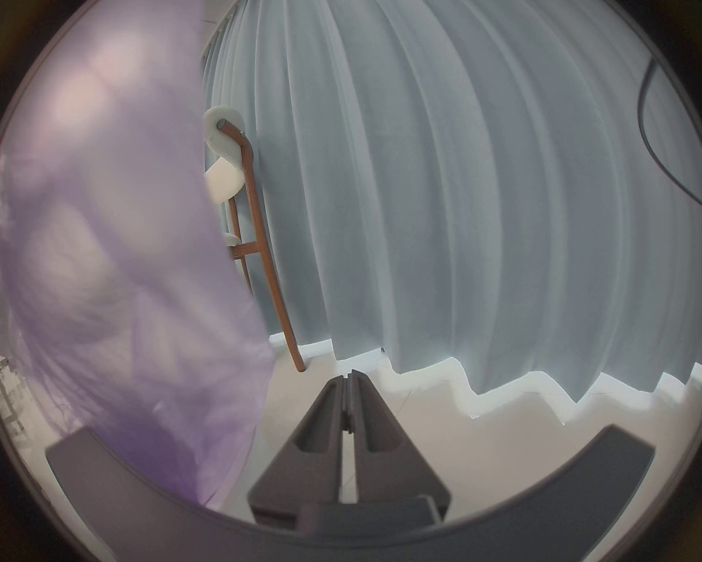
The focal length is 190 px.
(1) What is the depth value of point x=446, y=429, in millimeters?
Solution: roughly 254 mm
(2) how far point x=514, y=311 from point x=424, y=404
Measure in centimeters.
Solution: roughly 24.3 cm
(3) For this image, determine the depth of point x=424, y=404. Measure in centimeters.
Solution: roughly 31.8 cm
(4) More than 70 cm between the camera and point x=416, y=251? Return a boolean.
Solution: false
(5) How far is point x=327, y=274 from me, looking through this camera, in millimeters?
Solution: roughly 471 mm
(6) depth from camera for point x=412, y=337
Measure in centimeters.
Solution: roughly 39.4 cm
